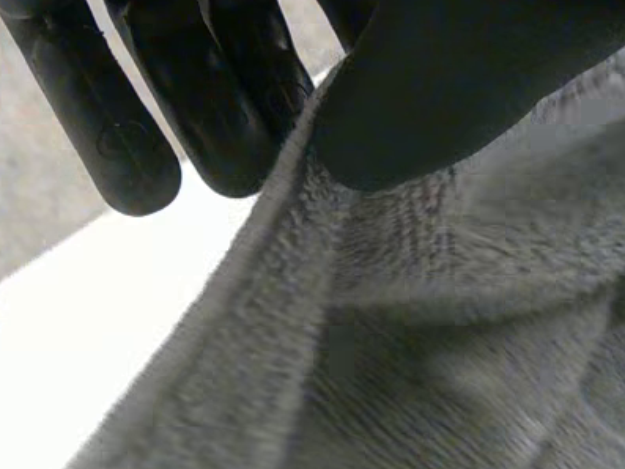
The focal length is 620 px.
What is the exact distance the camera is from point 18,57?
60.4 cm

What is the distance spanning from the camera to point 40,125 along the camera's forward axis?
24.77 inches

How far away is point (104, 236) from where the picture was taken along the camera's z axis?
0.631m

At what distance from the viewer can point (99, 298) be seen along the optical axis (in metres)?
0.540

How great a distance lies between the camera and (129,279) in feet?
1.784

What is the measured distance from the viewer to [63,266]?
614 mm

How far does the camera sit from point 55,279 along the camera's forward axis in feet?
1.961
